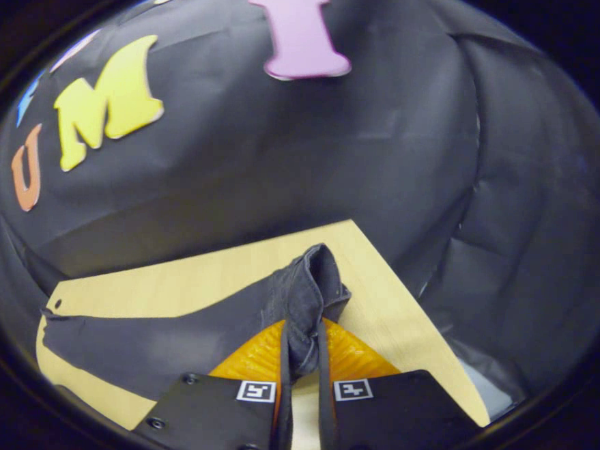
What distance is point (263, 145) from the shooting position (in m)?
0.40

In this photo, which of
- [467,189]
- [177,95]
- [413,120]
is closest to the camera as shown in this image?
[177,95]

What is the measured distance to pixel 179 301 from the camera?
359mm

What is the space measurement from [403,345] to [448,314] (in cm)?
75.1

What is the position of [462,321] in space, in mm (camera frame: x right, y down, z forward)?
(688, 453, 649)

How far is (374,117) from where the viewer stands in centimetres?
40.2

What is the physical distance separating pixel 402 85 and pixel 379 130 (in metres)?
0.15

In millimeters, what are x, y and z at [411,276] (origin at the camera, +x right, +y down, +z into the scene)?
(416, 217, 723)

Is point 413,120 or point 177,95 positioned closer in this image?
point 177,95

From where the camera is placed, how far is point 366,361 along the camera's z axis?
7.3 centimetres

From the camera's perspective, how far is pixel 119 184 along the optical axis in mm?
363

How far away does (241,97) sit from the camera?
33.4 centimetres

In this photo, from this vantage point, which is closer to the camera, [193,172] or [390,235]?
[193,172]

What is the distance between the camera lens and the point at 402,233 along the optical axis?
0.56 metres

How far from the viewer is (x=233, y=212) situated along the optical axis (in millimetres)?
472

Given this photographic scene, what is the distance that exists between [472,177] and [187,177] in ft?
2.44

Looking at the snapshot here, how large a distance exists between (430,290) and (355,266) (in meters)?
0.62

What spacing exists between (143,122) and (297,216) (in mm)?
430

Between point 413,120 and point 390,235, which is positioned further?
point 390,235

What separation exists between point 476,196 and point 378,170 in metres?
0.35

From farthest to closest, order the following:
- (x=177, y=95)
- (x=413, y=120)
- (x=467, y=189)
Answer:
(x=467, y=189), (x=413, y=120), (x=177, y=95)

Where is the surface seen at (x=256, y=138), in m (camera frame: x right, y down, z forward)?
(-0.083, -0.189, 0.389)

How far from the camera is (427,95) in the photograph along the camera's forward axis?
37.4 centimetres
